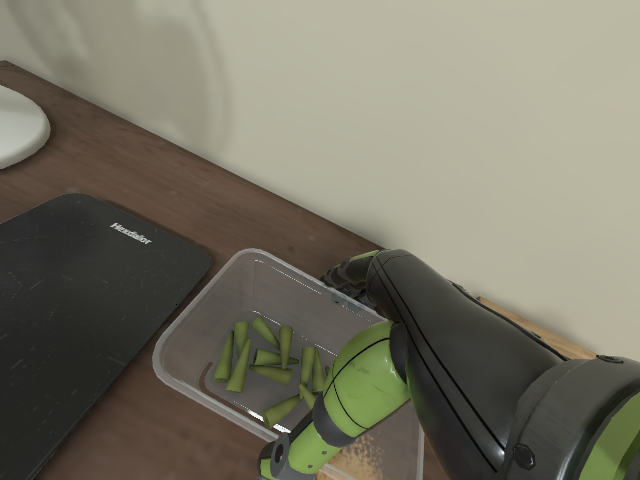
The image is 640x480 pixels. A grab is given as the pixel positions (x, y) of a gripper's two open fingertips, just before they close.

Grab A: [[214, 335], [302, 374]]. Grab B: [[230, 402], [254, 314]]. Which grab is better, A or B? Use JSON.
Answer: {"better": "B", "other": "blocked"}

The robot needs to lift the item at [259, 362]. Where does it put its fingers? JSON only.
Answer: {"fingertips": [[241, 410], [262, 311]]}

